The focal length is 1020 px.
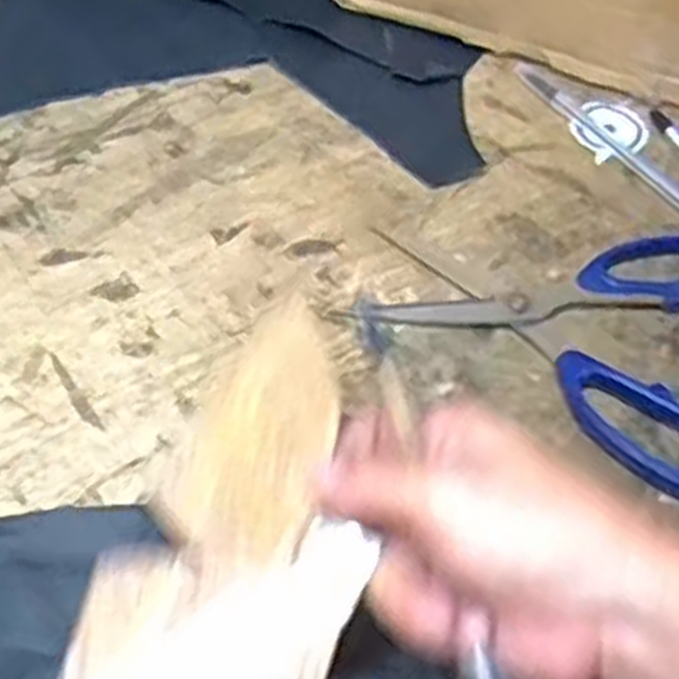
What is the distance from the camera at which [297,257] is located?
0.484 metres

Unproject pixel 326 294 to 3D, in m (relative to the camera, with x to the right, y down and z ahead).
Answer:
(-0.006, -0.021, 0.473)

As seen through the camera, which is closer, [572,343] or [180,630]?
[180,630]

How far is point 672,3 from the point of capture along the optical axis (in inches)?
19.95

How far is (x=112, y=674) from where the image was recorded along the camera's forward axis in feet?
1.051

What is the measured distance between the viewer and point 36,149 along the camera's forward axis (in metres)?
0.518

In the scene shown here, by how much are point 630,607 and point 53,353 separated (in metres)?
0.267

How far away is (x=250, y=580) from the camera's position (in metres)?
0.332

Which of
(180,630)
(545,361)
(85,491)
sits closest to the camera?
(180,630)

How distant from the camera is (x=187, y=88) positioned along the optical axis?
1.806ft

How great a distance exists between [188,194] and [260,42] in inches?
4.65

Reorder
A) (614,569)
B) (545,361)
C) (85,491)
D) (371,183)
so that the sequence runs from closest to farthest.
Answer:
1. (614,569)
2. (85,491)
3. (545,361)
4. (371,183)

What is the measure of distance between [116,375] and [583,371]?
0.200m

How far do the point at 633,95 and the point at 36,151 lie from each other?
321 millimetres

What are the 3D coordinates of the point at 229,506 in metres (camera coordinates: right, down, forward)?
(-0.036, 0.055, 0.338)

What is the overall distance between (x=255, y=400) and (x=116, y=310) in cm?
13.5

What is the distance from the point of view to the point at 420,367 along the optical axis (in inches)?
17.79

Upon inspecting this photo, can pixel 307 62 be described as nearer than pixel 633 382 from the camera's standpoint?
No

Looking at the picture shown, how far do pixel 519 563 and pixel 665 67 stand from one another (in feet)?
1.124

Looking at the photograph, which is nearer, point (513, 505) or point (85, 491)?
point (513, 505)

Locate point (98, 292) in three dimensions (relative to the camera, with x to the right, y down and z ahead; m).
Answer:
(-0.112, -0.022, 0.466)

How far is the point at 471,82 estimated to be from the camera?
0.562m

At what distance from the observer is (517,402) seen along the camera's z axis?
0.445 meters
